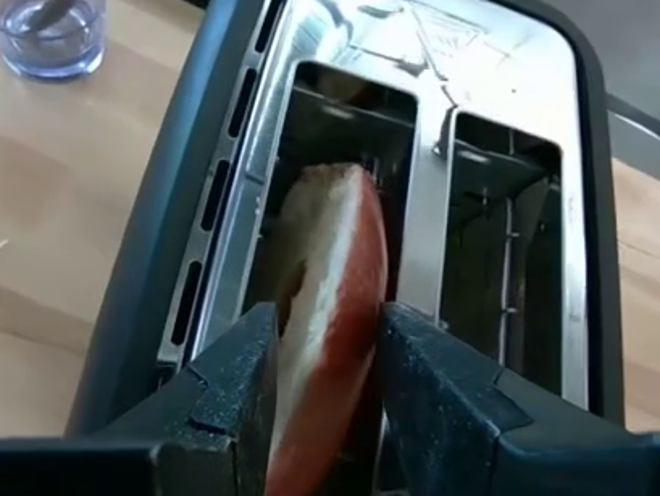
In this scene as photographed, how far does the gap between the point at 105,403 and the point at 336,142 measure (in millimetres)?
89

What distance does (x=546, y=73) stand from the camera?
0.16m

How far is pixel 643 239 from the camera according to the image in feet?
1.32

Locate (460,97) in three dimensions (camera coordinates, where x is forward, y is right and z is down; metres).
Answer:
(0.146, 0.035, -0.041)

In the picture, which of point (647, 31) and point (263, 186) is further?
point (647, 31)

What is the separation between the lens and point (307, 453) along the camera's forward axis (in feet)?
0.34

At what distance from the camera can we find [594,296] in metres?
0.15

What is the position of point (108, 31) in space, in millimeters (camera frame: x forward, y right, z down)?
(318, -138, -135)

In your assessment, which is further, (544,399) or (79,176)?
(79,176)

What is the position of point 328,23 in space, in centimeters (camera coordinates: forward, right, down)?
(14.2, -0.1, -6.1)

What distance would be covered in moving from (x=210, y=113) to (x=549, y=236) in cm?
9.8

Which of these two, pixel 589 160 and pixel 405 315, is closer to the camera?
pixel 405 315

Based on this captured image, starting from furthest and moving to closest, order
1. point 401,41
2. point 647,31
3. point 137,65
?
1. point 647,31
2. point 137,65
3. point 401,41

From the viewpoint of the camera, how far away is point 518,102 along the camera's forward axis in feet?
0.50

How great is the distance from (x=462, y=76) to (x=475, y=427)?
108mm

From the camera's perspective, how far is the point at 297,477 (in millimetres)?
102

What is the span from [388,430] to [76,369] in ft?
0.66

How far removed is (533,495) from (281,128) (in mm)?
98

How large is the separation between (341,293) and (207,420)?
55 mm

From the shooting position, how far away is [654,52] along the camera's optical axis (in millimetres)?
1826

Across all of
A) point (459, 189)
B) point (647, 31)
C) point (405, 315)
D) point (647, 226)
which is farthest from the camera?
point (647, 31)

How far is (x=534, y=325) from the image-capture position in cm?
14.8

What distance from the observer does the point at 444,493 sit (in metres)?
0.08
